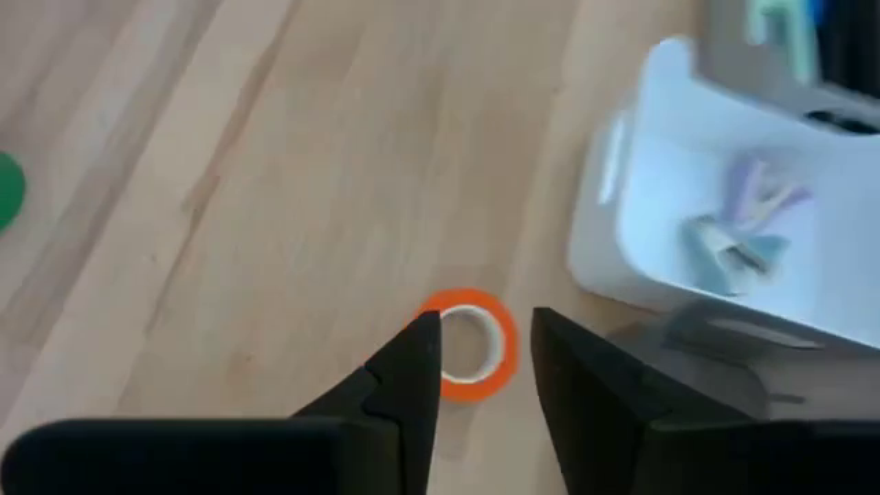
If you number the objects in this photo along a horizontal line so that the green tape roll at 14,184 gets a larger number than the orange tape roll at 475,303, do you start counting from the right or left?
Right.
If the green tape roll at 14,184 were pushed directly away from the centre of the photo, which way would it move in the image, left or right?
Left.
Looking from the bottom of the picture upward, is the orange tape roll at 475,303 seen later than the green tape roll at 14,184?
No.
